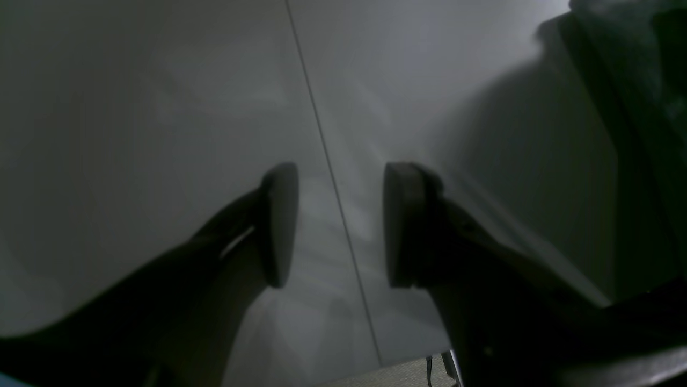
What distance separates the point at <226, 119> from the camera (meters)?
~0.188 meters.
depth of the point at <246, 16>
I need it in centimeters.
~19.4 centimeters.
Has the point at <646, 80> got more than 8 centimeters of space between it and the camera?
Yes.
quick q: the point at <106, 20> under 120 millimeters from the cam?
No.
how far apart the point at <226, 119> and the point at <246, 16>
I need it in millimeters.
~72 millimeters.
